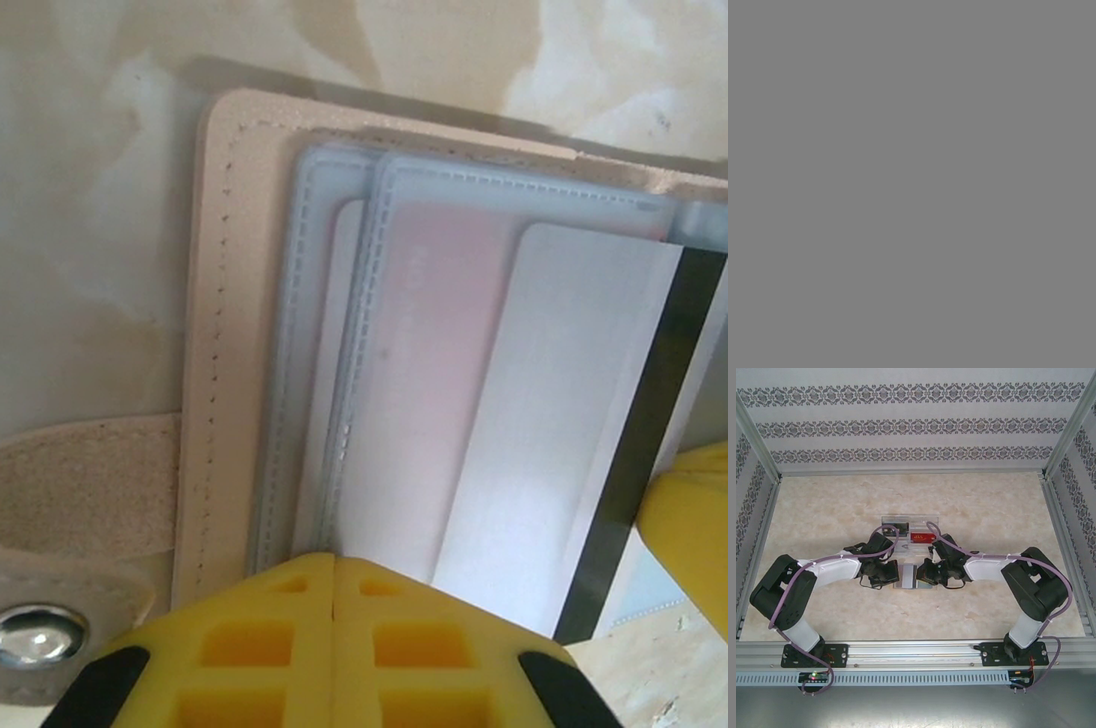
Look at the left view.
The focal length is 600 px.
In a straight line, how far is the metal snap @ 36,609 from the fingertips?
Estimated at 4.5 centimetres.
